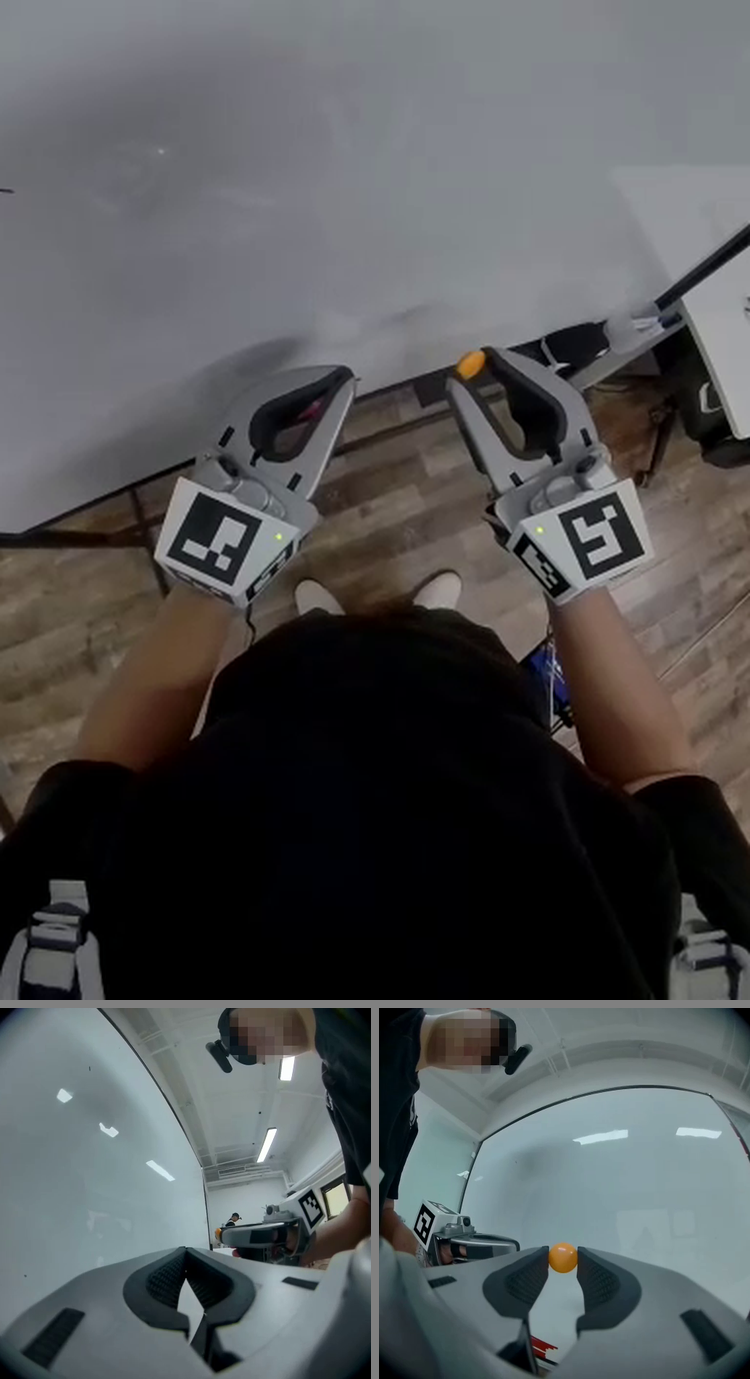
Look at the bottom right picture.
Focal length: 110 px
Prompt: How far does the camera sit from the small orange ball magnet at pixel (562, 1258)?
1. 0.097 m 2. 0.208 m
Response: 1

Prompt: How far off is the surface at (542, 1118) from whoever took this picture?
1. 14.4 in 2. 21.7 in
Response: 1

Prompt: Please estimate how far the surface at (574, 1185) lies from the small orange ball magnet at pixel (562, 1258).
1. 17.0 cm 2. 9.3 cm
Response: 1

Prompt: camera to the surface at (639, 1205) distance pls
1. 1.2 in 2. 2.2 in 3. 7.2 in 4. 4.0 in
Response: 3

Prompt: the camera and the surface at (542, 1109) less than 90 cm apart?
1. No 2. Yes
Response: 2

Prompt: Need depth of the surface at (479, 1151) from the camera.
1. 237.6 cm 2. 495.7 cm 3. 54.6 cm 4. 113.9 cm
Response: 3

